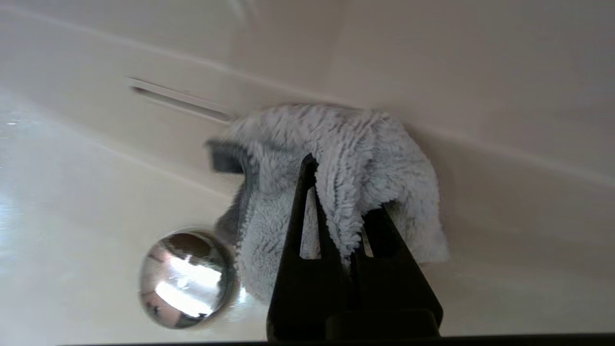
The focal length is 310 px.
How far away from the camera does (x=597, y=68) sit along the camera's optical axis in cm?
9.8

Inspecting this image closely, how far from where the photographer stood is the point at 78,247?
234mm

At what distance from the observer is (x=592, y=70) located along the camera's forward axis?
98 mm

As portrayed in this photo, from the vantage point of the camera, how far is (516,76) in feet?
0.331

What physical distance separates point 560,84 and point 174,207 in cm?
22.9

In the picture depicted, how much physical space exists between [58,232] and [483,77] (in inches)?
11.63

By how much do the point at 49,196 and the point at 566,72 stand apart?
0.323 meters

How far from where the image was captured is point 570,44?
0.328ft

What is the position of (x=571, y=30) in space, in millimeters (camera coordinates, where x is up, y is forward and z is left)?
(47, 101, -86)

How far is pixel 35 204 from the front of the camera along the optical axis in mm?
239

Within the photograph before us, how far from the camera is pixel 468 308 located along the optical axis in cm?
16.8

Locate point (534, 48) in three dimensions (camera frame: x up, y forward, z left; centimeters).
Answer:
(4.2, 10.2, -7.5)

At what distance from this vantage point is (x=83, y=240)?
0.234 m

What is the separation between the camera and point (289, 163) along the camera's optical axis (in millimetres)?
125

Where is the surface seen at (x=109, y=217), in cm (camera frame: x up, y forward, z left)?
(-3.3, 23.5, 15.3)
